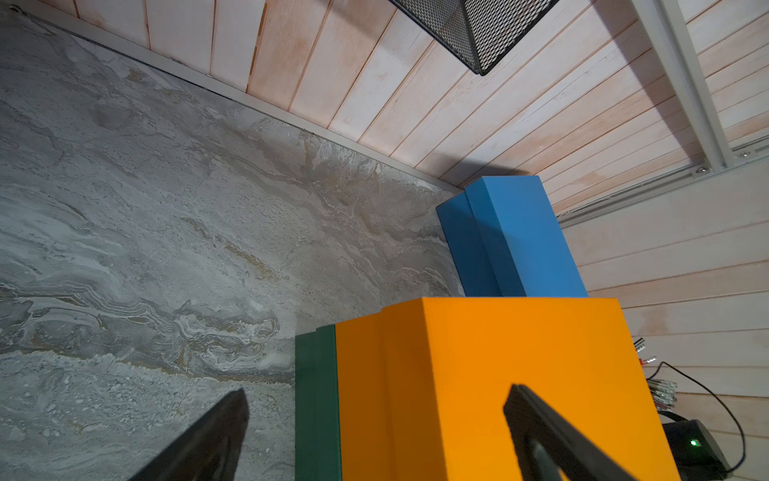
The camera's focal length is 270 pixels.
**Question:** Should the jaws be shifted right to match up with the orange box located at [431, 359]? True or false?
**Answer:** true

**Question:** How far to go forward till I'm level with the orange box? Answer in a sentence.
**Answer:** The orange box is 4.1 centimeters ahead.

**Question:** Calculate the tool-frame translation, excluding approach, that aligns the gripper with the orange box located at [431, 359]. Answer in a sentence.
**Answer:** Move the gripper 2.8 centimeters right and 2.8 centimeters down.

